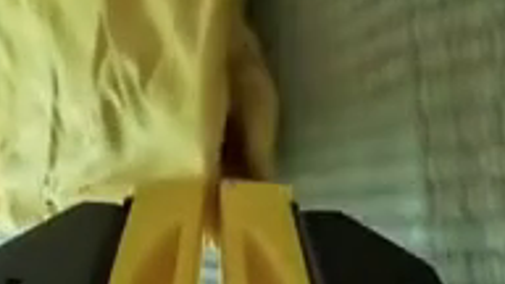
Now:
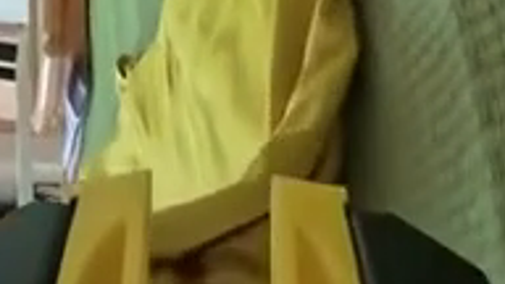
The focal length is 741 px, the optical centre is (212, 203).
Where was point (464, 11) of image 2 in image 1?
out of view
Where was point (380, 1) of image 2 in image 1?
out of view
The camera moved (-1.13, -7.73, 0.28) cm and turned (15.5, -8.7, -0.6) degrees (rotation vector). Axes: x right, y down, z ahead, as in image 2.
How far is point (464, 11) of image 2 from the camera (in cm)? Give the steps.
Match in image 1: out of view, so can't triangulate
Depth by eye ~ 19.8 cm
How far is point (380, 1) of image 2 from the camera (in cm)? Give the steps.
Match in image 1: out of view, so can't triangulate
Depth by eye ~ 25.4 cm
